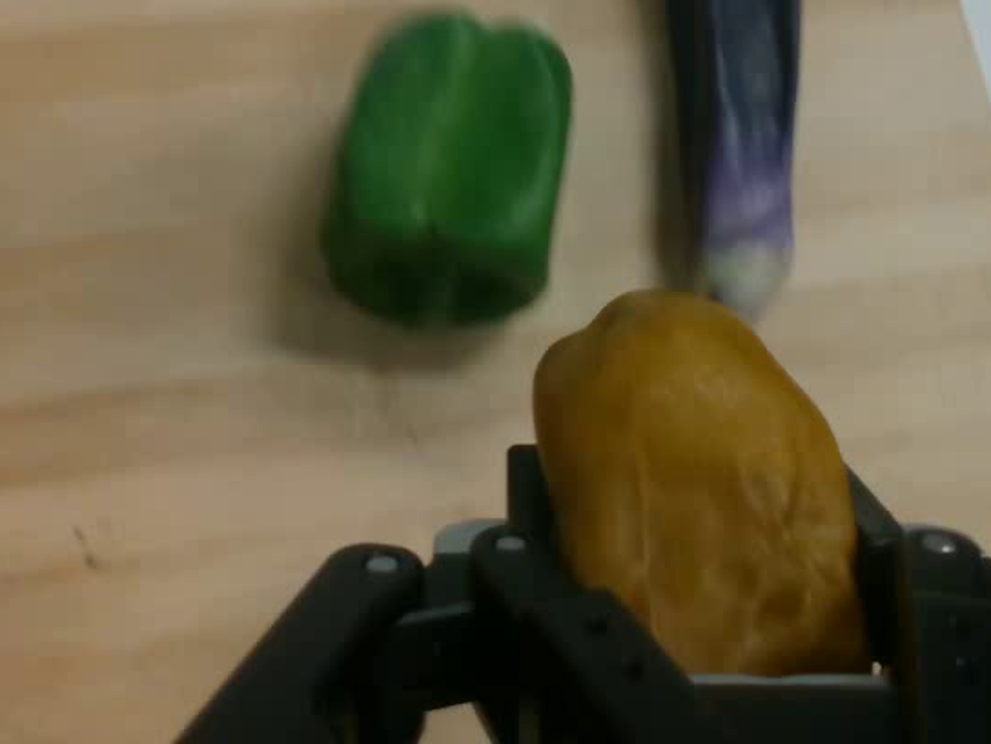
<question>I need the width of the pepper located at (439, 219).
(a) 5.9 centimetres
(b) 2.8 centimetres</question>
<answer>(a)</answer>
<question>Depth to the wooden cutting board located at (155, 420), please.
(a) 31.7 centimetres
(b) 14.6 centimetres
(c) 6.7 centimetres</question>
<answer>(a)</answer>
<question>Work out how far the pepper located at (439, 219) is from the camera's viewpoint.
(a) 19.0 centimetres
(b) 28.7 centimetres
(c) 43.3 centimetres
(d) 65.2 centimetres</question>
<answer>(b)</answer>
